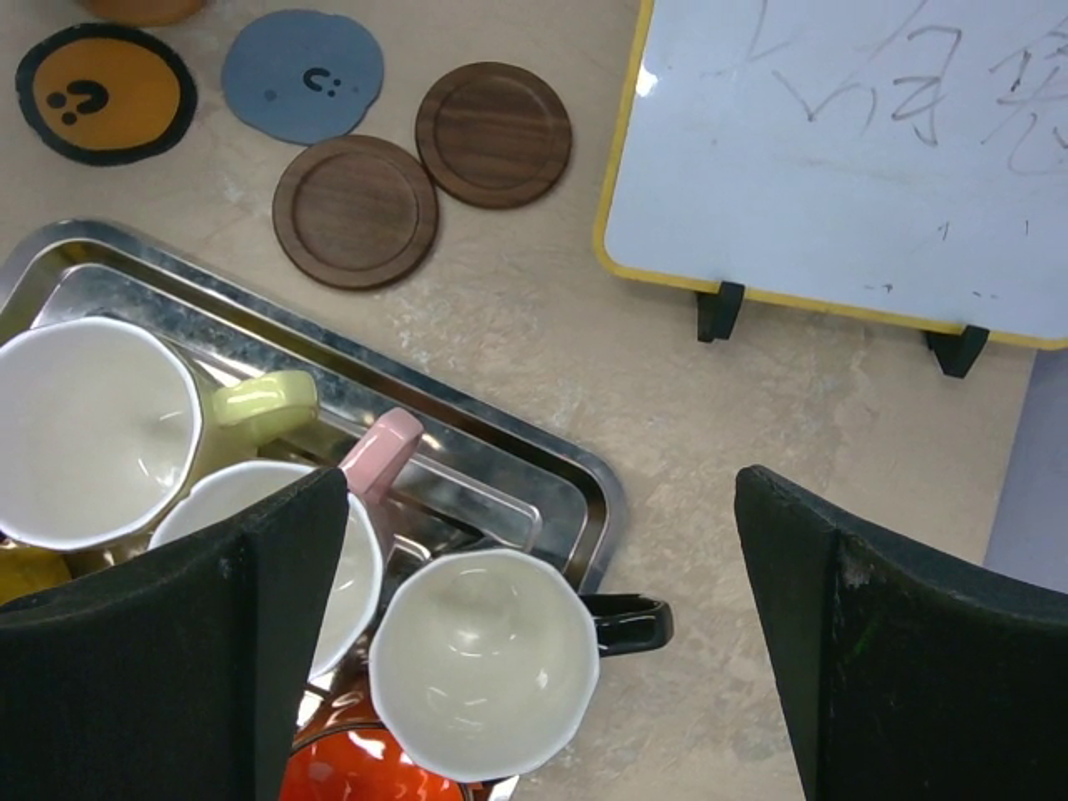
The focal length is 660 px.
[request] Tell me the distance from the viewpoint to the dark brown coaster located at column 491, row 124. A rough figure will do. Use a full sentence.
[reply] The dark brown coaster located at column 491, row 124 has a depth from the camera of 38cm.
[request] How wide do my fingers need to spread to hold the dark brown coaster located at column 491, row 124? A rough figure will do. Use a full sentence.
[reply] The physical width of the dark brown coaster located at column 491, row 124 comes out to 9cm.
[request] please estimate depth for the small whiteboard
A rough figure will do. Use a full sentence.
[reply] In camera coordinates, the small whiteboard has a depth of 33cm.
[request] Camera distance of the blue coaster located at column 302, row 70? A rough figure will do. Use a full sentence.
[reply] The blue coaster located at column 302, row 70 is at a depth of 37cm.
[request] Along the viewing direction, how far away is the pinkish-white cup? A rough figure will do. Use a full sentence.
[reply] Relative to the camera, the pinkish-white cup sits at a depth of 25cm.
